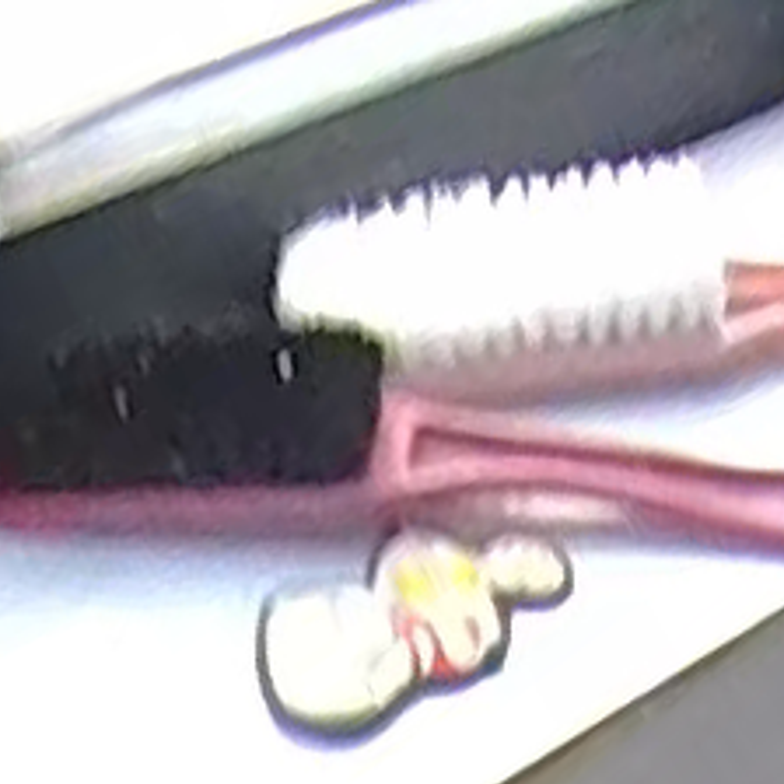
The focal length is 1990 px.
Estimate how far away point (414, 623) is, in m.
0.370
